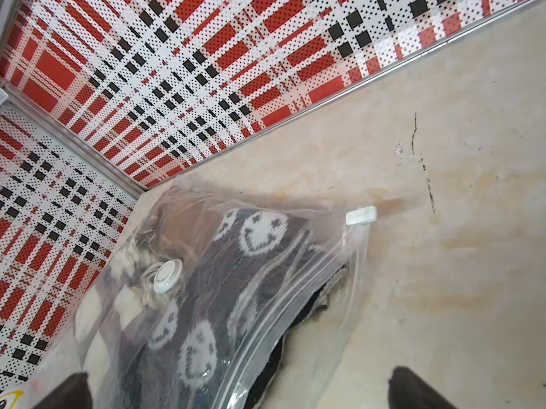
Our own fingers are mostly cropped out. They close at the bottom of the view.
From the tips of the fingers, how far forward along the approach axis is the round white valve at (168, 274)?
0.305 m.
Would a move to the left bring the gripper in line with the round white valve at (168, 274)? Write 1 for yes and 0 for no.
1
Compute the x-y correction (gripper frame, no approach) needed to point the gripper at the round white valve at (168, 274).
Left by 0.101 m; down by 0.173 m.
